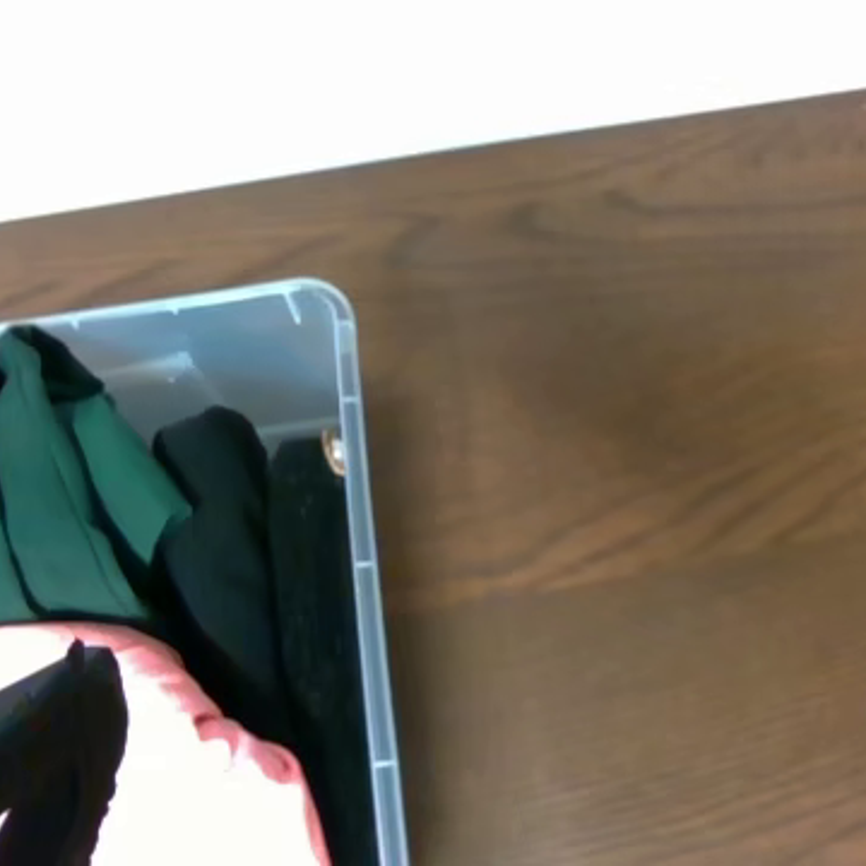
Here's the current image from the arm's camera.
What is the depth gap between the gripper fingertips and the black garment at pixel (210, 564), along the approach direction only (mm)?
Around 213mm forward.
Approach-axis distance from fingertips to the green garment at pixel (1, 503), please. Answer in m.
About 0.20m, forward only.
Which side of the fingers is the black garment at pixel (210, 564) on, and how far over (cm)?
Probably 13cm to the left.
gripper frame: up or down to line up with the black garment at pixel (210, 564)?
Shift down.
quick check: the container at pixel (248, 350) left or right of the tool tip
left
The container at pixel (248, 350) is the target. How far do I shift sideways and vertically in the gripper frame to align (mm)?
It's 141mm to the left and 65mm down.
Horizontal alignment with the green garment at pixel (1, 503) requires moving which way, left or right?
Pretty sure it's left.
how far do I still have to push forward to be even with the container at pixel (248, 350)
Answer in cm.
Roughly 33cm ahead of the tips.
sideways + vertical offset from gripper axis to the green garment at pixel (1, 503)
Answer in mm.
Shift 209mm to the left and 89mm down.
